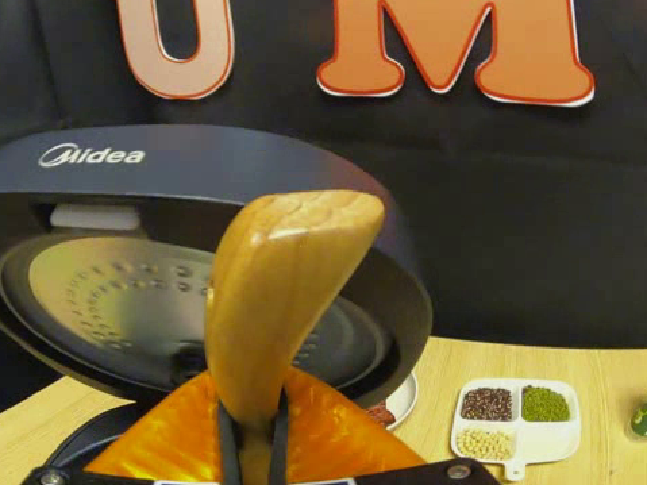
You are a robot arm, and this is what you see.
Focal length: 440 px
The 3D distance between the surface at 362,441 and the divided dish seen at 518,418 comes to 46.2 centimetres.
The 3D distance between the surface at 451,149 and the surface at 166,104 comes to 50.4 centimetres.
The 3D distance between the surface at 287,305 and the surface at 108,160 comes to 7.1 centimetres.
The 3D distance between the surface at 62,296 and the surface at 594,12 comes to 63.7 centimetres.
